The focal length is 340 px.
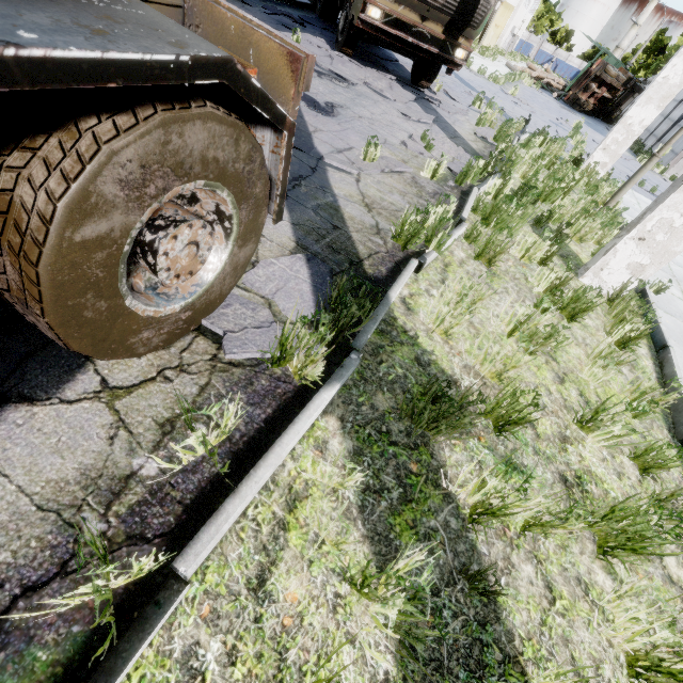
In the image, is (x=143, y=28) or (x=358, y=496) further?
(x=358, y=496)

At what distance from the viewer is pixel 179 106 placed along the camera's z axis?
119 cm

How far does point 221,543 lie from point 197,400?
0.72 meters

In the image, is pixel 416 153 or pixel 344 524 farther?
pixel 416 153

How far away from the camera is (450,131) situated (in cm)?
785

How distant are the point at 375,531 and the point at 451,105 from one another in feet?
37.9

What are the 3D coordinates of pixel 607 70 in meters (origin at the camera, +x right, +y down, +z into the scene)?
(18.12, -18.41, 23.23)

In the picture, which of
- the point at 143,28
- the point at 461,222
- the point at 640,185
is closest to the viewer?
the point at 143,28

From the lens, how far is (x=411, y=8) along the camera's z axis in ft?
24.7

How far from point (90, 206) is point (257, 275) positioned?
153 cm

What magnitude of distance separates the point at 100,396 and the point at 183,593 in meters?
1.02

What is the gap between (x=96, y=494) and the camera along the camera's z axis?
1.46 m

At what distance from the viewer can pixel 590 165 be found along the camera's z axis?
9.26 meters

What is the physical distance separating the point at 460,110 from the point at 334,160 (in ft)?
25.2

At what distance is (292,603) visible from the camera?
146 cm

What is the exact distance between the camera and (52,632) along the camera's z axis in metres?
1.18

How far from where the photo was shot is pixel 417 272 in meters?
3.44

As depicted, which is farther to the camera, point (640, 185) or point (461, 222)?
point (640, 185)

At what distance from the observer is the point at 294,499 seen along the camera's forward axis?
172 centimetres

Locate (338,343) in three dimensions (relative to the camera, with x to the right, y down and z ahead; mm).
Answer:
(-18, 11, 2305)

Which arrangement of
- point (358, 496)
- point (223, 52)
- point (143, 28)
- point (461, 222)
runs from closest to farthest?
point (143, 28)
point (223, 52)
point (358, 496)
point (461, 222)

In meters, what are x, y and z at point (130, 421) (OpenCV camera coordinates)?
(-1.05, 0.39, 1.69)

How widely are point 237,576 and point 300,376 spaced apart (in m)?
1.05
